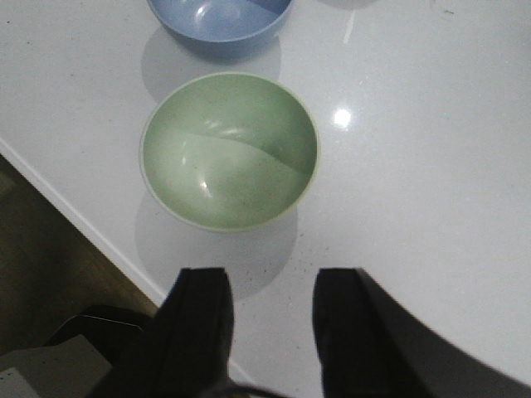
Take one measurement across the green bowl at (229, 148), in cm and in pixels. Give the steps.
True span ≈ 12.8 cm
Edges: (140, 152), (317, 152)
Span in the image = 317 − 140 = 177 px
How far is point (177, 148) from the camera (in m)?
0.34
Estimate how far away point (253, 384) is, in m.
0.30
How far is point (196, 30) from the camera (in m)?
0.42
